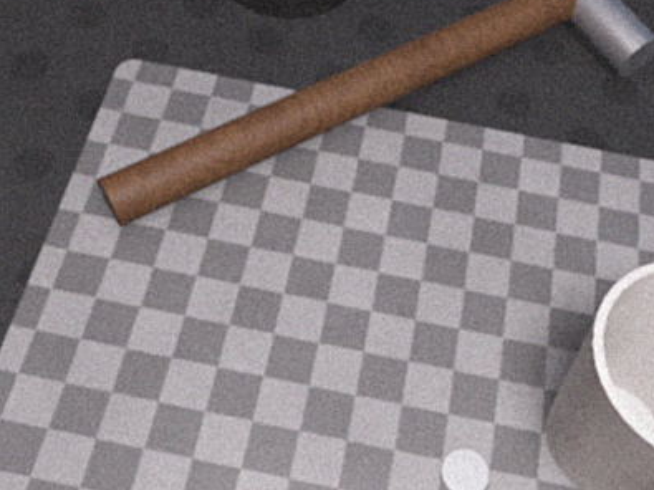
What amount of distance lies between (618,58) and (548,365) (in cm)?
18.1

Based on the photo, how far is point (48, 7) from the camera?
47.1 centimetres

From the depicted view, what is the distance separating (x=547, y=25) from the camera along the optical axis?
18.36 inches

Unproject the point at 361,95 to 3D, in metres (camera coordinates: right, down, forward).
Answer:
(0.018, -0.075, 0.425)

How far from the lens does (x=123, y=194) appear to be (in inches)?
15.23

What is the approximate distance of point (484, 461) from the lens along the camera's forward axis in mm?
359

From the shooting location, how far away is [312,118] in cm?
41.7

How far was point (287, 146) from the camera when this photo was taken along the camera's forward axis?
0.418m

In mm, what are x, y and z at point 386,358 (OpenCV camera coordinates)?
(27, 51, 381)

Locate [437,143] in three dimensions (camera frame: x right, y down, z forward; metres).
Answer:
(0.058, -0.053, 0.441)

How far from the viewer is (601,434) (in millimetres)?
297

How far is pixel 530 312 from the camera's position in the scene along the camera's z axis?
15.61 inches

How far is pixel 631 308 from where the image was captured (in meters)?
0.320
